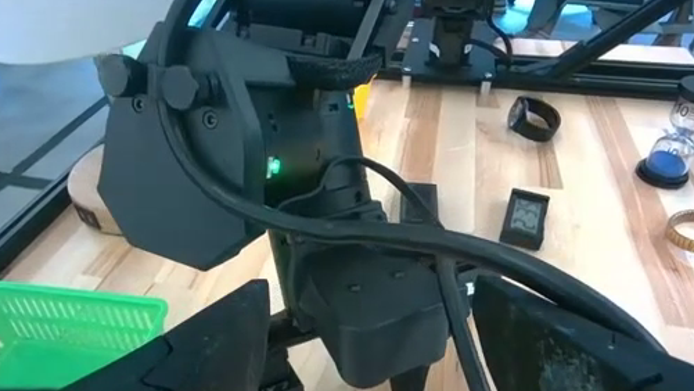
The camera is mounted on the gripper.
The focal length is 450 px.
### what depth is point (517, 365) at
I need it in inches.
3.4 inches

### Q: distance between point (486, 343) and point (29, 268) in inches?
16.8 inches

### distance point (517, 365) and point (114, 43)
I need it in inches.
13.2 inches

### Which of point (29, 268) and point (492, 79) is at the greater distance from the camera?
Point (492, 79)

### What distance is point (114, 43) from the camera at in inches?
12.5 inches

